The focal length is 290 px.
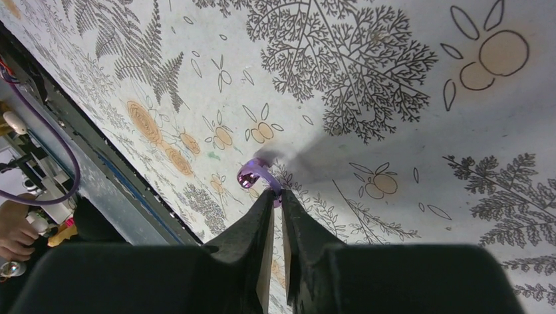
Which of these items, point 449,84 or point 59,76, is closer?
point 449,84

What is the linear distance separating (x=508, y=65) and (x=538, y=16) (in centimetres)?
1.1

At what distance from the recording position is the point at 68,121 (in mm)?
375

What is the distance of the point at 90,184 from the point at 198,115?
21.41 inches

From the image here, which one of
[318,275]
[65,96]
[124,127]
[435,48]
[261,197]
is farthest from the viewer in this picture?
[65,96]

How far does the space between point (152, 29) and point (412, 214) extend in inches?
6.07

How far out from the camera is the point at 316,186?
144mm

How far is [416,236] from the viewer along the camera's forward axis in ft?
0.403

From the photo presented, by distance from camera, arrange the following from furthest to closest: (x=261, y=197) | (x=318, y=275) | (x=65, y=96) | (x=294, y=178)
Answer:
(x=65, y=96) → (x=294, y=178) → (x=261, y=197) → (x=318, y=275)

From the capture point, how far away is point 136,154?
11.37 inches

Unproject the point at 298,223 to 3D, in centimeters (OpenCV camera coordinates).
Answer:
(0.7, 2.2, 9.5)

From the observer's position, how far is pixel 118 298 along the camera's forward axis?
3.0 centimetres

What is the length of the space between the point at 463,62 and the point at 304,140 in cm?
6.8

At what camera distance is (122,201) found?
47.6 cm

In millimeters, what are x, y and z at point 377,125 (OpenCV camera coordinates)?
(36, -11, 103)

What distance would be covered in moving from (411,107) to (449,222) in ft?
0.162

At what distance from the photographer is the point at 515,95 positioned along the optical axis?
0.073 meters

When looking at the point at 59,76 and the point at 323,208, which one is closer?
the point at 323,208

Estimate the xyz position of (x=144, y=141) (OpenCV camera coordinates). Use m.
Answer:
(-0.117, -0.014, 0.253)

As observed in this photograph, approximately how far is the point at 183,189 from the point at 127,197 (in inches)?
8.22

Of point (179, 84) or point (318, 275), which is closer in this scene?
point (318, 275)

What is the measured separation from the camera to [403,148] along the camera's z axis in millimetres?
102

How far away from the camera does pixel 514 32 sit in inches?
2.61
